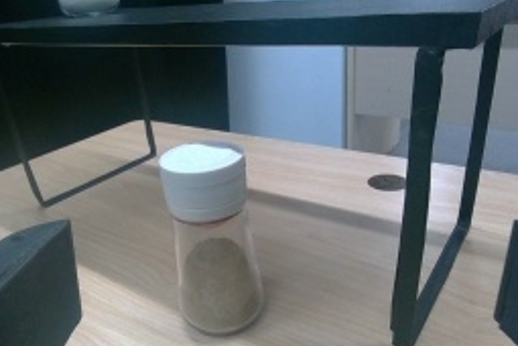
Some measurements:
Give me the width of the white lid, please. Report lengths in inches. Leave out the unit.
2.4

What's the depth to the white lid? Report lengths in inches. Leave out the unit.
12.6

